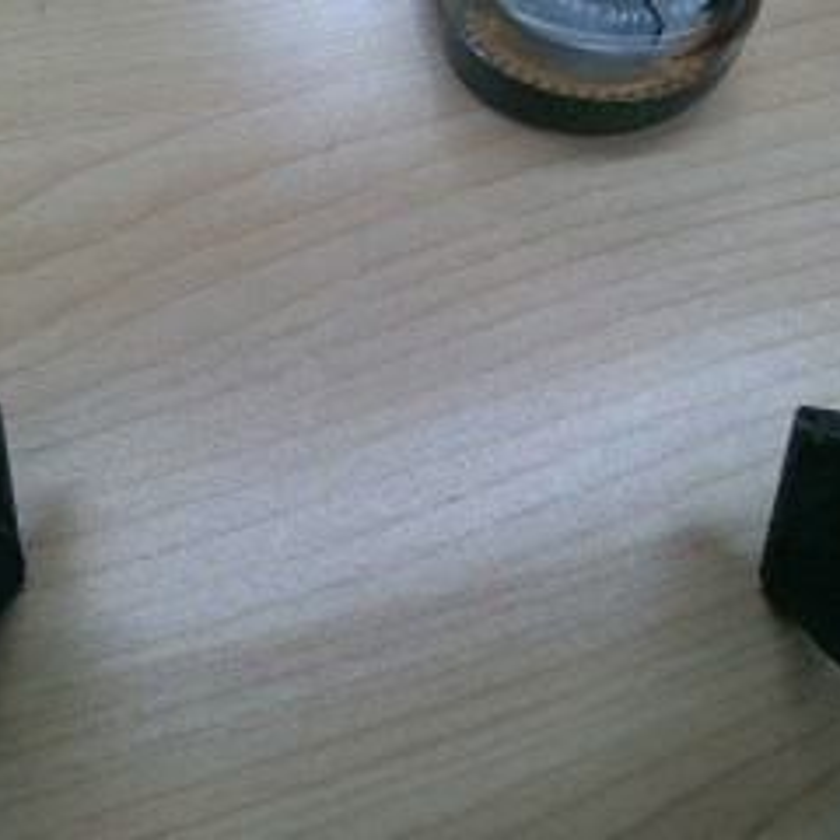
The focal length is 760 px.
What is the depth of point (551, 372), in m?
0.107
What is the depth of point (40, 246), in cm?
11.7
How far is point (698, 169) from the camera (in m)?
0.122
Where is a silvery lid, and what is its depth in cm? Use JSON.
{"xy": [600, 54], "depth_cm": 11.6}
